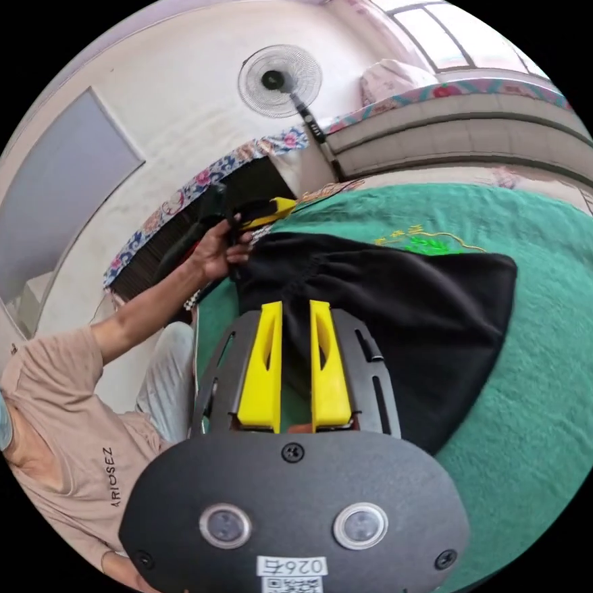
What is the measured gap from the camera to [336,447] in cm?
4.2

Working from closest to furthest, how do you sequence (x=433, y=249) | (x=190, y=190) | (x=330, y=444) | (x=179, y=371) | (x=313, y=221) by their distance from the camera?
1. (x=330, y=444)
2. (x=433, y=249)
3. (x=179, y=371)
4. (x=313, y=221)
5. (x=190, y=190)

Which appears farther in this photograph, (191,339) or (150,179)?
(150,179)

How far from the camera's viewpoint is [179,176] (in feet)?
3.50

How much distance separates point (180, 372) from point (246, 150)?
1405 mm

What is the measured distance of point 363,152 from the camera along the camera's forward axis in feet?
3.77

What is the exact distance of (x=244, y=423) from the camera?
0.06 m

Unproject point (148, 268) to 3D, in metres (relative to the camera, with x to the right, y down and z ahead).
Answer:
(-1.040, -0.216, 1.100)

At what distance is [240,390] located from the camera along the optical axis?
6.7cm

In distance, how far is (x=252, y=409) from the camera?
2.39 inches

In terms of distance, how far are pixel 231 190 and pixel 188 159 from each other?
17.19 inches

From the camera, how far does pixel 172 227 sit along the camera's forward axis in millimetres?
1092

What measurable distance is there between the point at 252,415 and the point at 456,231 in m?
0.41

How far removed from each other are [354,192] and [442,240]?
0.49 m

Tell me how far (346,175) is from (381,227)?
113.8cm

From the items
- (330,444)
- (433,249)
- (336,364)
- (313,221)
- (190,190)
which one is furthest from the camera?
(190,190)

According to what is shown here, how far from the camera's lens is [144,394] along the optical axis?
452mm

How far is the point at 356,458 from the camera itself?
0.128ft

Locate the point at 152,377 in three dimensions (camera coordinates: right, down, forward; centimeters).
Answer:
(-47.0, 25.4, 47.7)

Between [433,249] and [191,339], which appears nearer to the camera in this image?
[433,249]

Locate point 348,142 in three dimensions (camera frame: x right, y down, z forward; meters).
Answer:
(0.392, -1.186, 1.167)

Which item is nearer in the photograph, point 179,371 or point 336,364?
point 336,364

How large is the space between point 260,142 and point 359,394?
159.4 cm
